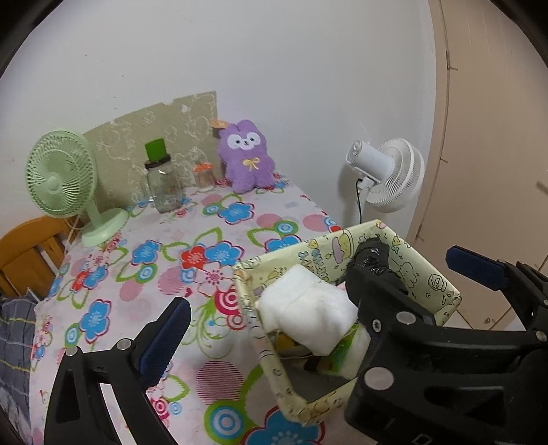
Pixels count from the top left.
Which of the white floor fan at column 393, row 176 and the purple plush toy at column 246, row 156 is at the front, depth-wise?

The purple plush toy.

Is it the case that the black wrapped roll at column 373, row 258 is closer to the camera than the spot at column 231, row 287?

Yes.

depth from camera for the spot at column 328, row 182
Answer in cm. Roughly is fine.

85 cm.

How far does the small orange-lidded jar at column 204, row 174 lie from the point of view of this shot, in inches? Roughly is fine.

22 in.

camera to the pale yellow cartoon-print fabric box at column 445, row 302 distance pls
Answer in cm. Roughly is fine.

16 cm.

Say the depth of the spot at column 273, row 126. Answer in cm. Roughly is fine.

66 cm.

